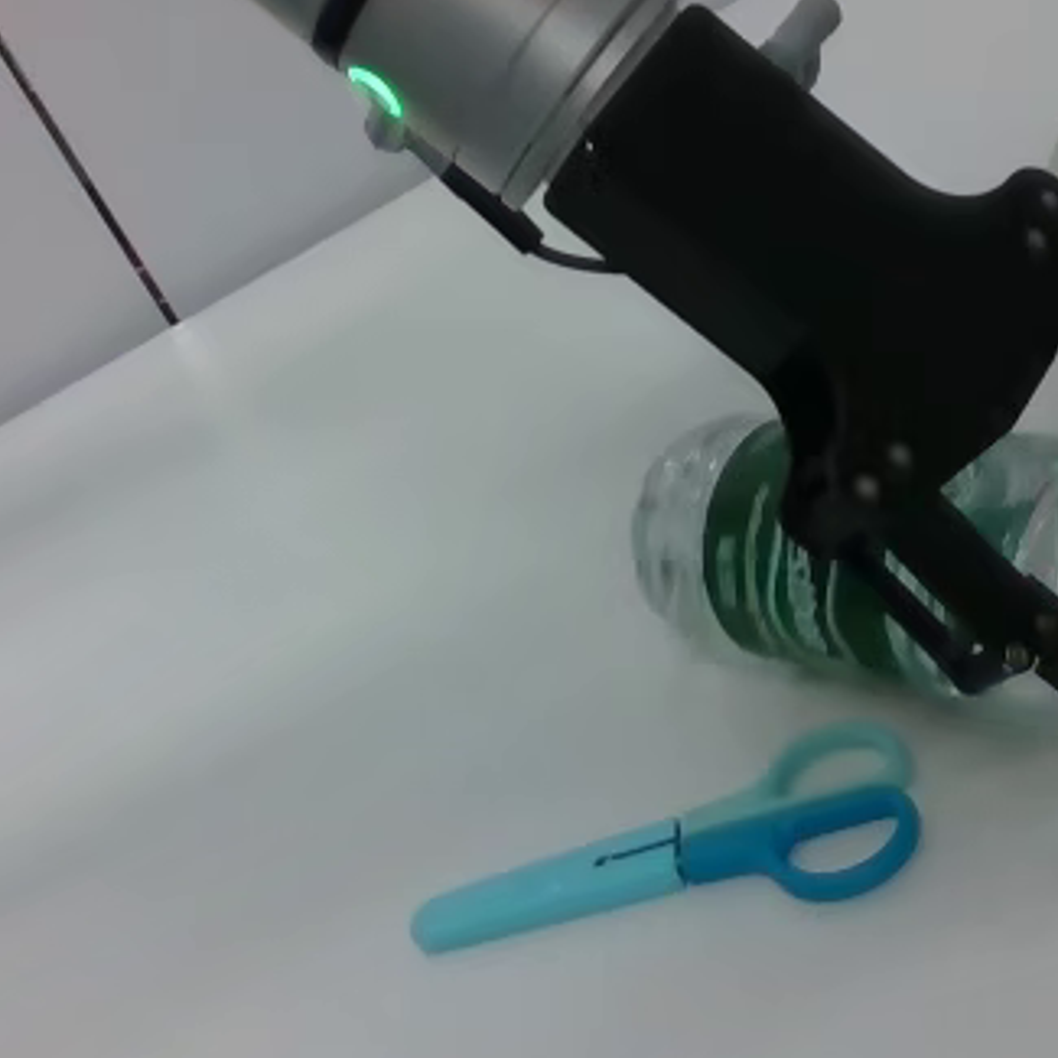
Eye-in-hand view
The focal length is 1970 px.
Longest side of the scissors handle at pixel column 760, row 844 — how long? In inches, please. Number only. 2
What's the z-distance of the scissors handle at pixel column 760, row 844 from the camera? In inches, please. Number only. 17
